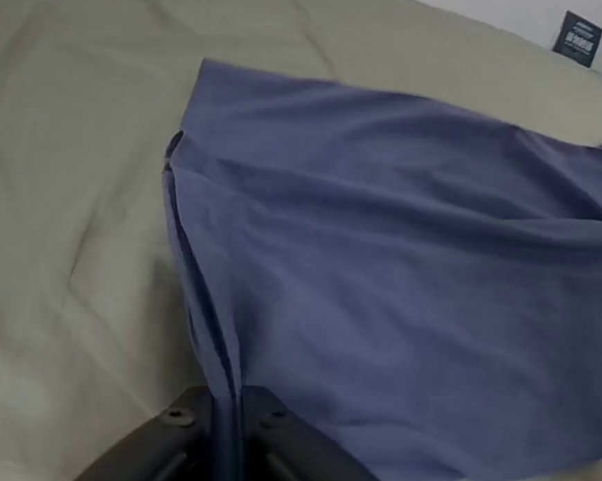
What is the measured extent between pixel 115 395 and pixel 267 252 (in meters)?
0.10

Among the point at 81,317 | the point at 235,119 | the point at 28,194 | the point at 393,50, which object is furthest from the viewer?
the point at 393,50

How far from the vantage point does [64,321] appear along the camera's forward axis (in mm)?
155

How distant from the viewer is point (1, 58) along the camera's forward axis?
28.7 centimetres

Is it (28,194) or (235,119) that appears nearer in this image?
(28,194)

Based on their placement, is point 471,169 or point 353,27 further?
point 353,27

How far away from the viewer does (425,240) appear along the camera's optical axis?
0.23 meters

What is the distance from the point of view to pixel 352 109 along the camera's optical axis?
11.96 inches

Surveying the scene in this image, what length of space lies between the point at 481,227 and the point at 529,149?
0.14m

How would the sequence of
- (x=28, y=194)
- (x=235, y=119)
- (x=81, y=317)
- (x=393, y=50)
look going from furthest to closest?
(x=393, y=50), (x=235, y=119), (x=28, y=194), (x=81, y=317)

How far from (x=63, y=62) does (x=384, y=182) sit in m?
0.30

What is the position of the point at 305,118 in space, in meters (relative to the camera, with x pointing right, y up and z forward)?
(0.005, 0.090, 0.285)

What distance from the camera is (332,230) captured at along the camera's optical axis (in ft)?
0.74

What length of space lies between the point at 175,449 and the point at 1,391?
0.380ft

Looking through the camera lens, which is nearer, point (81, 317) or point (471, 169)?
point (81, 317)

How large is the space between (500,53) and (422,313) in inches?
25.42

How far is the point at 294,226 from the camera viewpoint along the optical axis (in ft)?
0.73

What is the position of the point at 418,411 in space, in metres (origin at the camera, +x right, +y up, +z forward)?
(0.059, -0.081, 0.175)

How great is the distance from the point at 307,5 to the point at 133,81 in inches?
14.80

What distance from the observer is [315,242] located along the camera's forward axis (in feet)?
0.71

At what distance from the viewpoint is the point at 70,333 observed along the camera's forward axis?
6.02 inches

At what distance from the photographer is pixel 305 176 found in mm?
236

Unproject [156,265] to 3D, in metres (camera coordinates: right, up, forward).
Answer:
(-0.071, -0.013, 0.186)
